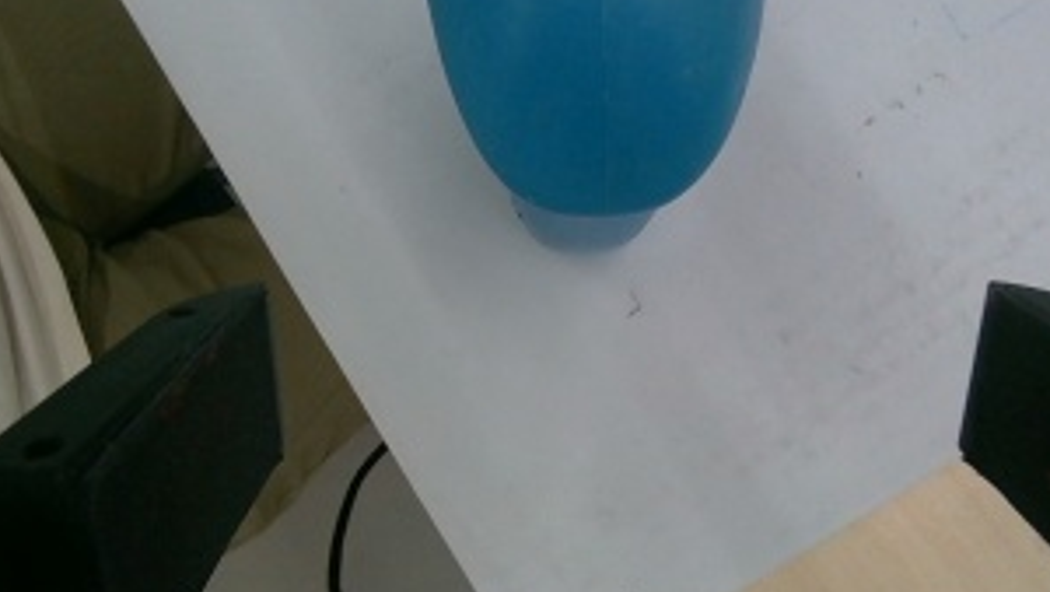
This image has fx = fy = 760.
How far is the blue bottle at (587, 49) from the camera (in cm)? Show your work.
Physical size ≈ 4.7 cm
Opposite edges: (439, 49), (754, 49)
Apparent size = 754 - 439 = 315 px
Depth = focal length · physical size / apparent size = 760 · 4.7 / 315 = 11.3 cm
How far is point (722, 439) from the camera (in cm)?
26.7
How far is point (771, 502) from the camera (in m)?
0.27
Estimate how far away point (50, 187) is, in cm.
41.2
